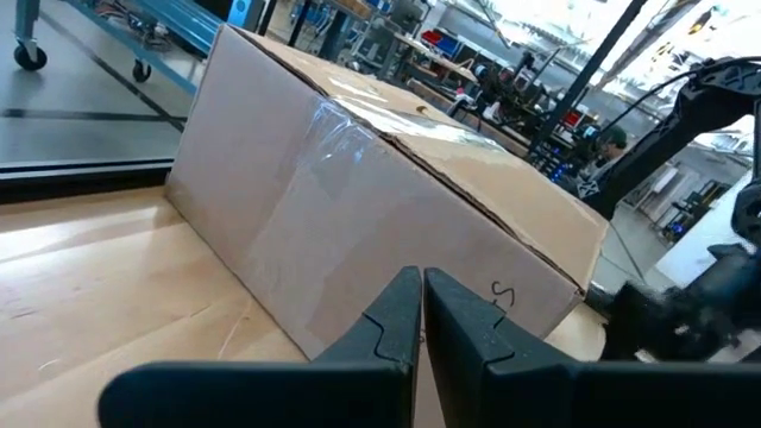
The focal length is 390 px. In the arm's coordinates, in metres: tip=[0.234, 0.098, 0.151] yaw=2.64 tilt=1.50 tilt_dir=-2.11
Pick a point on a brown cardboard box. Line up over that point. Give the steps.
Brown cardboard box: pixel (337, 188)
Going straight down, the gripper lands: below the image
Gap right in the image ≈ -0.024 m
Gap up in the image ≈ 0.144 m
Image right, in the arm's axes = (cos(yaw), sin(yaw)) = (cos(2.64), sin(2.64)) = (-0.877, 0.481)
Image up, in the arm's axes = (-sin(yaw), cos(yaw)) = (-0.481, -0.877)
Move = gap right × image right + gap up × image up = -0.024 × (-0.877, 0.481) + 0.144 × (-0.481, -0.877) = (-0.048, -0.138) m
Goal = tip + move = (0.234, 0.098) + (-0.048, -0.138) = (0.186, -0.040) m
Length of the move = √((-0.048)² + (-0.138)²) = 0.146 m
Lined up before the move (within 0.02 m)? 0.146 ≥ 0.02, so no
